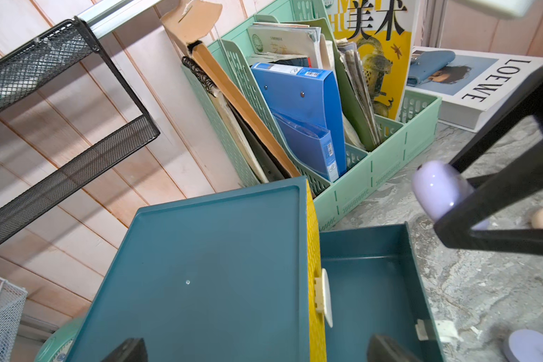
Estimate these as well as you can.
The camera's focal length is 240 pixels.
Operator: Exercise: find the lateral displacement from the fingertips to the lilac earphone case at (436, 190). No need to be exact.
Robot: 0.10 m to the right
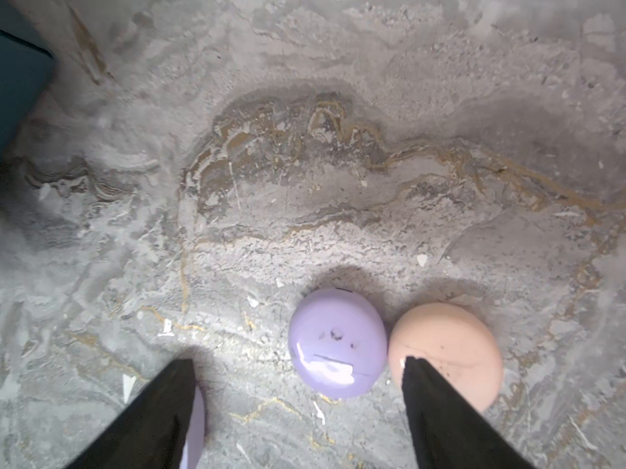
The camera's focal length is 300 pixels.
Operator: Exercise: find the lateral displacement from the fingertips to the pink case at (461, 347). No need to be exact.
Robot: 0.07 m to the right
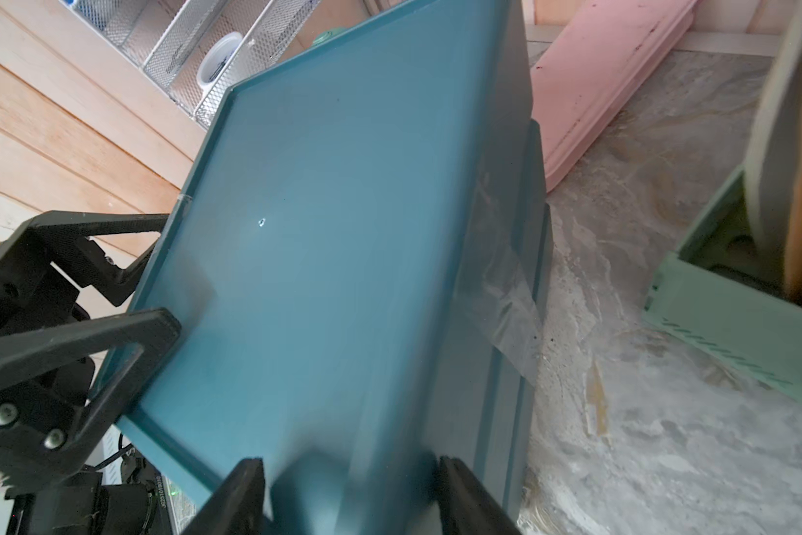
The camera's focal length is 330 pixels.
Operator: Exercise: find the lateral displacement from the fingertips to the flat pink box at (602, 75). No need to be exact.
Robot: 0.22 m to the right
